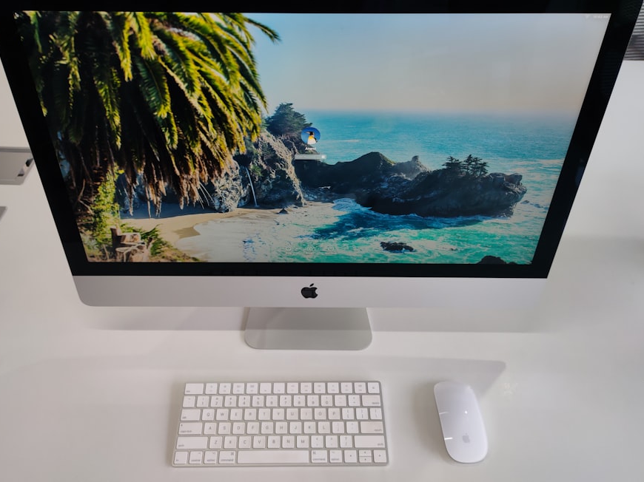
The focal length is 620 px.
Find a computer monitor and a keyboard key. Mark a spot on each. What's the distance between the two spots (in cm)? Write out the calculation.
Computer monitor: pixel (310, 139), depth ~ 73.2 cm
Keyboard key: pixel (273, 457), depth ~ 79.0 cm
Offset in the image plane ~ 40.2 cm
Depth offset = 79.0 - 73.2 = 5.8 cm
Total distance = sqrt(offset in the image plane**2 + depth offset**2) = sqrt(40.2**2 + 5.8**2) = 40.6 cm
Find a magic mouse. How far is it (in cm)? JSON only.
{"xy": [460, 421], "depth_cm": 83.0}
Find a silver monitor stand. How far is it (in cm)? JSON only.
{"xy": [307, 329], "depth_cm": 95.2}
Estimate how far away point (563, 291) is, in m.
1.03
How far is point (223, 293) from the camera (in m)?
0.86
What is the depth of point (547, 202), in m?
0.79
